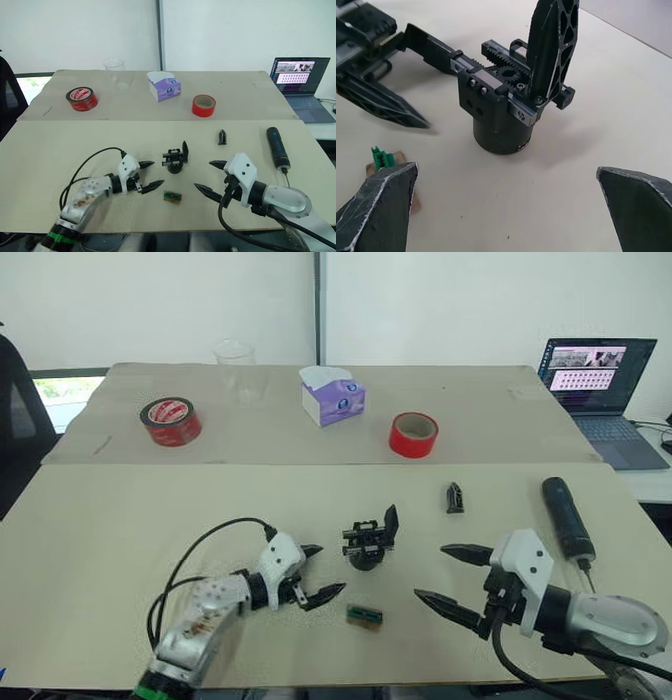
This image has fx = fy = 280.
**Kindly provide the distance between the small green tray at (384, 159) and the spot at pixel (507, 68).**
Somewhere around 10.0 centimeters.

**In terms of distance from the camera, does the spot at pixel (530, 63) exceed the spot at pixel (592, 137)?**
no

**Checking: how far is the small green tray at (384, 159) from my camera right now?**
17.0 centimeters or so.

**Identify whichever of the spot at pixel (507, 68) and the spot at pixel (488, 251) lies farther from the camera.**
The spot at pixel (507, 68) lies farther out.

